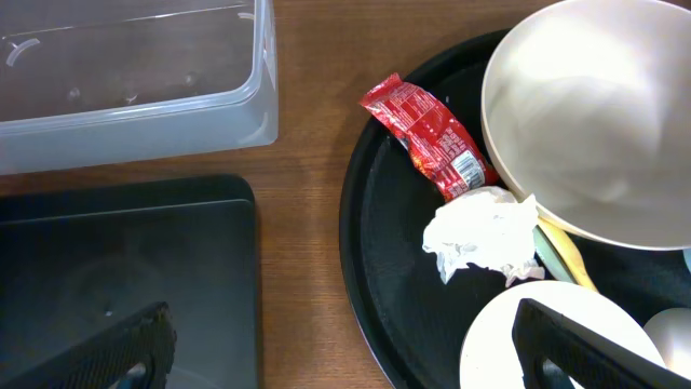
If the arm reached for the image centre instead of the white tissue, which way would it need to shift to reach the white tissue, right or left? -> Right.
A curtain is lowered over the photo from its top edge. Which of the red sachet wrapper or the white tissue gets covered first? -> The red sachet wrapper.
Which half, top or bottom, does the white tissue occupy after the frame is given a three-quarter turn anticlockwise? -> Bottom.
